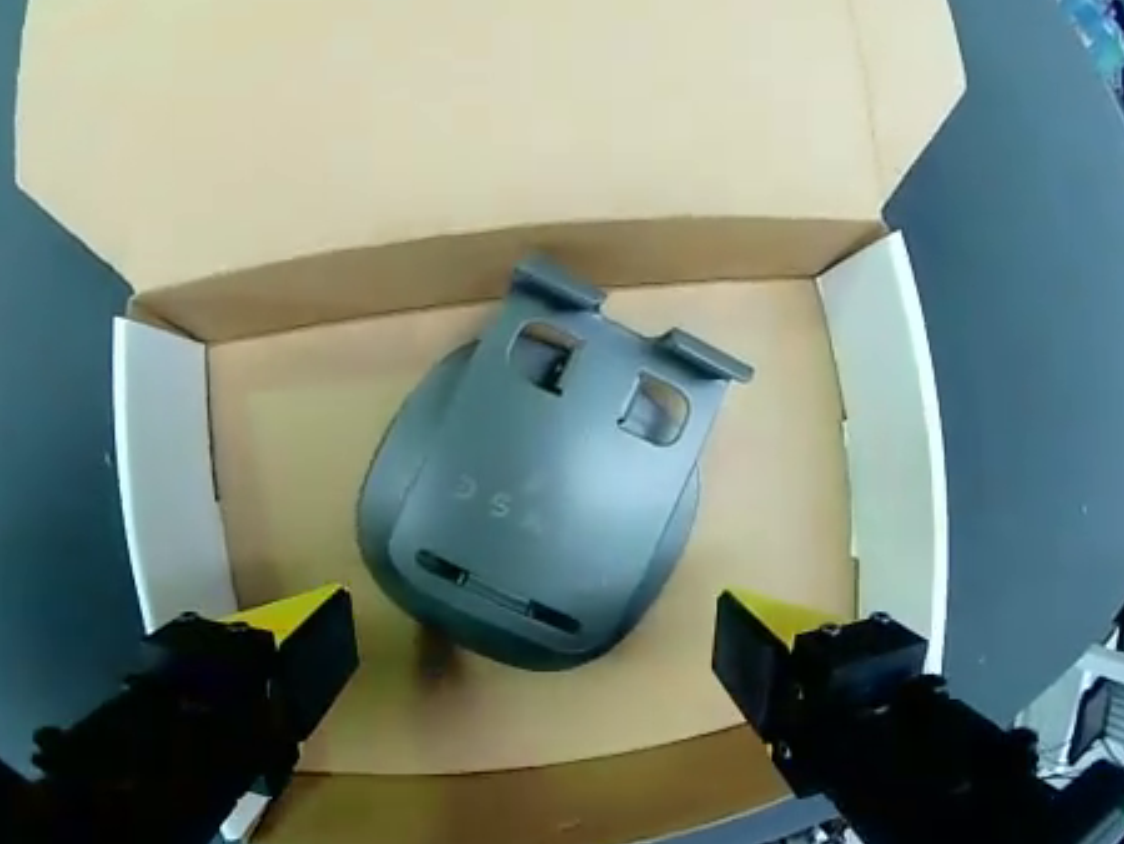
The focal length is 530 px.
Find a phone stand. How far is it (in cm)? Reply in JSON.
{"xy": [528, 490], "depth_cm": 11.5}
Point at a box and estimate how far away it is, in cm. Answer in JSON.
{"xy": [460, 96], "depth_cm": 8.8}
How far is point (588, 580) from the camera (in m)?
0.11
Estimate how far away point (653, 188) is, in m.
0.10
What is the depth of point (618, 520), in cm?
11.5
